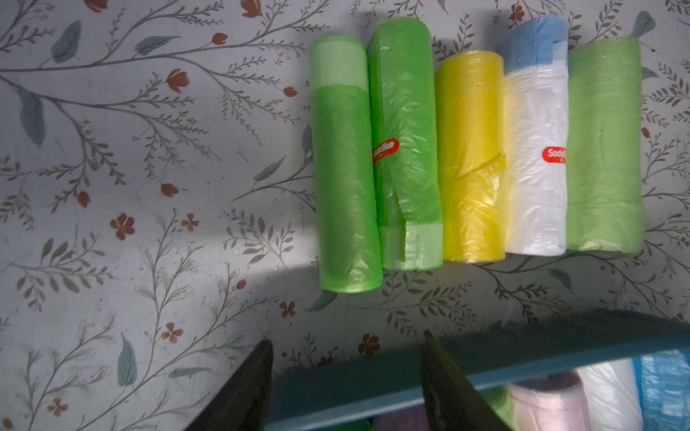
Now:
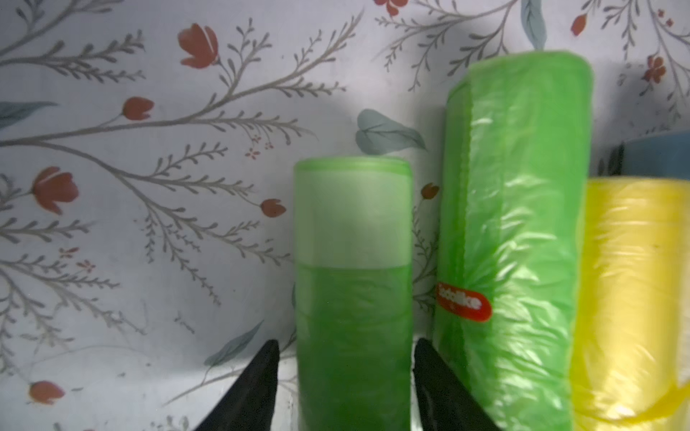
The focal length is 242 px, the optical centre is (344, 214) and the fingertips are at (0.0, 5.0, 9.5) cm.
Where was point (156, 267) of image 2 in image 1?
[227, 123]
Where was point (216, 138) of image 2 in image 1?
[260, 53]
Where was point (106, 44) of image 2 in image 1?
[205, 6]
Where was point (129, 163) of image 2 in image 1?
[215, 67]
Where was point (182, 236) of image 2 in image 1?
[241, 106]
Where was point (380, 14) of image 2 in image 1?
out of view
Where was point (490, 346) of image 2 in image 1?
[400, 162]
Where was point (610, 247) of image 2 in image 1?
[462, 88]
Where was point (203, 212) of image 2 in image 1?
[252, 93]
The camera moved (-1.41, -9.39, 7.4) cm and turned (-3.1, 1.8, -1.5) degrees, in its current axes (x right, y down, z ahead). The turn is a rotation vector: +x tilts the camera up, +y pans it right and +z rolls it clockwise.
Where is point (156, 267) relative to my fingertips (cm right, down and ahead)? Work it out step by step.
Match in image 1: (227, 123)
Lens distortion: small
Corrected for the turn = (227, 123) rotated by (3.1, -1.8, 1.5) degrees = (217, 103)
Shift in y = 103 - 267 = -164 px
Pixels from centre = 103 - 214 = -111 px
Depth = (focal length * move down - pixels from centre * move ahead) / shift = (242 * (-9.39) - (-111) * 7.4) / (-164) = (-2272.38 - (-821.4)) / (-164) = -1450.98 / (-164) = 8.8 cm
Right of the camera = (x - centre x) * depth / focal length = (156 - 344) * 8.8 / 242 = -6.8 cm
Down from the camera = (y - centre y) * depth / focal length = (267 - 214) * 8.8 / 242 = 1.9 cm
From the fingertips = (right, down, depth) - fingertips = (-6.8, 1.9, 8.8) - (0.0, 5.0, 9.5) = (-6.8, -3.1, -0.7) cm
Between the fingers? no
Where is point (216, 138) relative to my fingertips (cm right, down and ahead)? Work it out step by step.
Match in image 1: (260, 53)
Lens distortion: small, but non-square pixels can throw off triangulation
Depth: about 9.6 cm
Right of the camera: about -5.1 cm
Down from the camera: about -2.8 cm
From the fingertips = (right, down, depth) - fingertips = (-5.1, -2.8, 9.6) - (0.0, 5.0, 9.5) = (-5.1, -7.8, 0.1) cm
Between the fingers? no
